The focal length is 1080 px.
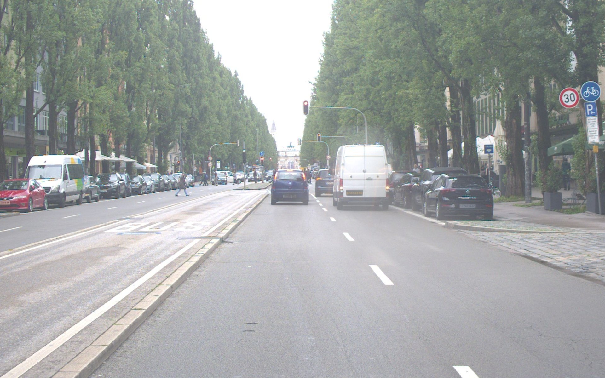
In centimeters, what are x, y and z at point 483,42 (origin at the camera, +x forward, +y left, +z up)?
(3714, -628, 489)

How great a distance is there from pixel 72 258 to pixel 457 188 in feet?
58.0

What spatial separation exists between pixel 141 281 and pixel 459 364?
20.5 ft

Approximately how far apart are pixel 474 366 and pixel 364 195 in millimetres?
32676

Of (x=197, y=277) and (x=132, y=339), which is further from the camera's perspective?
(x=197, y=277)

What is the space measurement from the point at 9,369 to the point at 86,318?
2.61 metres

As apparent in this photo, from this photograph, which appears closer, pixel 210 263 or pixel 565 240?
pixel 210 263

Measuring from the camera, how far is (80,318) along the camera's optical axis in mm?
10548

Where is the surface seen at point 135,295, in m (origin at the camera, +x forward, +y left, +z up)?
(12.22, 1.87, -1.24)

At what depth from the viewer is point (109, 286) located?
13.3m

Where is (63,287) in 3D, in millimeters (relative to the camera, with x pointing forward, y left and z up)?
(13041, 2866, -1230)

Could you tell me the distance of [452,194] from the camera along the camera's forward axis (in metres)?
33.1

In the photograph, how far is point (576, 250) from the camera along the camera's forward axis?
64.0 feet

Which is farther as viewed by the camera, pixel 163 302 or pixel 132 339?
pixel 163 302

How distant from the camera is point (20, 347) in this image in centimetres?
867

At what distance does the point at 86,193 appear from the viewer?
54.9 metres

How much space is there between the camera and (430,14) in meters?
58.4

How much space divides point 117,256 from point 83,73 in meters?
53.4

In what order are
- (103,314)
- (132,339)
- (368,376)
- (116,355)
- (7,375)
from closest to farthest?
(7,375)
(368,376)
(116,355)
(132,339)
(103,314)

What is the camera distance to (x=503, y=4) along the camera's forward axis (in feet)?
134

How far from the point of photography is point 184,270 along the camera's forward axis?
15.3 meters

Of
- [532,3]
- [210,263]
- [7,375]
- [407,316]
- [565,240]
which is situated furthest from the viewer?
[532,3]

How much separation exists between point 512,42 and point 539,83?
4429mm
